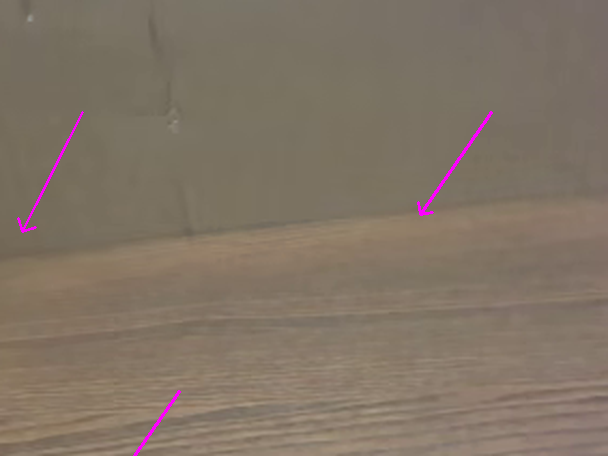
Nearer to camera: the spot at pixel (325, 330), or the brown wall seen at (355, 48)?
The spot at pixel (325, 330)
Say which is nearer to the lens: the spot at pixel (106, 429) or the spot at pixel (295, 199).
The spot at pixel (106, 429)
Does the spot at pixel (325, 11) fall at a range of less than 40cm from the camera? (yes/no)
No
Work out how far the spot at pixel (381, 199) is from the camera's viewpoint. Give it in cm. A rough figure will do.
63cm
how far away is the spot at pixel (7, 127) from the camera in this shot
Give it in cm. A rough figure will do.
59cm
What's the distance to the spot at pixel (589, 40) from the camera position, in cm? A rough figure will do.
59cm
